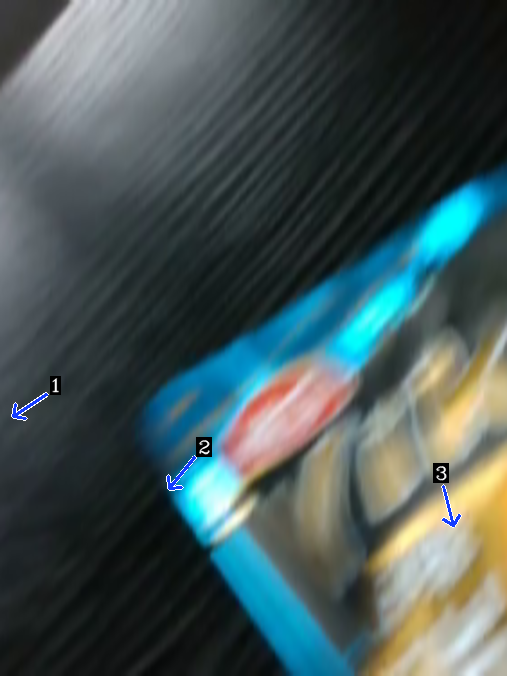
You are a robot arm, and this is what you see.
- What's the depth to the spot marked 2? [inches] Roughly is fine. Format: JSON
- {"estimate_in": 11}
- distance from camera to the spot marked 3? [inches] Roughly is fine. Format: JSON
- {"estimate_in": 10}
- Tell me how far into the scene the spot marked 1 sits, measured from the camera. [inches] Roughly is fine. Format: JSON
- {"estimate_in": 11}
